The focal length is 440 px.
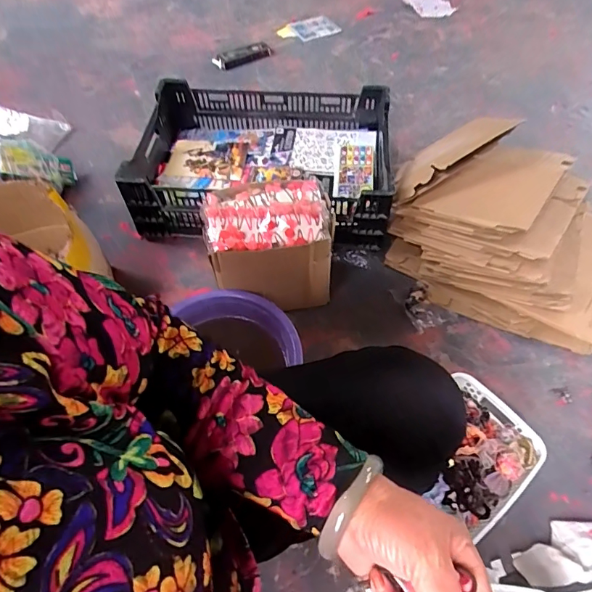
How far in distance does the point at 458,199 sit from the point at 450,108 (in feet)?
1.902

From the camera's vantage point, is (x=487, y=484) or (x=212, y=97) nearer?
(x=487, y=484)

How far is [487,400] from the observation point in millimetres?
774

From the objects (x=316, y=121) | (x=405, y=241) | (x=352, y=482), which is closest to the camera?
(x=352, y=482)

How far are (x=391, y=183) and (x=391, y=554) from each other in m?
0.796

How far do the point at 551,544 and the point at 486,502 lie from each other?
0.436 ft

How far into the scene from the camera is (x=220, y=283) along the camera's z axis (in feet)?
2.827

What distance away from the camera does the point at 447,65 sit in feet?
4.904

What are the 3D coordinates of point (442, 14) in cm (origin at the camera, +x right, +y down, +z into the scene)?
(55.3, -105.8, 166.1)

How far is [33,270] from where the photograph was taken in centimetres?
23.5

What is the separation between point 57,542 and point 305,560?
62.7 cm

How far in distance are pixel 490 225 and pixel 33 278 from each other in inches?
32.58

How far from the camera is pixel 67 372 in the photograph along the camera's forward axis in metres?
0.220

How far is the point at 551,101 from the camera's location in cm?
139.7

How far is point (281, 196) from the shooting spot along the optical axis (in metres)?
0.864

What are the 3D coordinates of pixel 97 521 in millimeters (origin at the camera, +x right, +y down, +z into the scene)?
(-89, 102, 199)

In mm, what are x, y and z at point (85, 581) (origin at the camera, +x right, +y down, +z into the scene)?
(-92, 125, 193)

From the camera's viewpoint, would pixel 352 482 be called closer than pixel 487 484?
Yes

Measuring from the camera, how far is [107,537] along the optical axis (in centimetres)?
20.3

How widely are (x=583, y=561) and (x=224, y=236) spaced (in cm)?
78.7

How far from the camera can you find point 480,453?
0.718 m

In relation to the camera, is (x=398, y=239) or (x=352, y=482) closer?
(x=352, y=482)

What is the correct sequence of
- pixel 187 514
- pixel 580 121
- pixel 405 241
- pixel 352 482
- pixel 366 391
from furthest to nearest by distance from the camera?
1. pixel 580 121
2. pixel 405 241
3. pixel 366 391
4. pixel 352 482
5. pixel 187 514
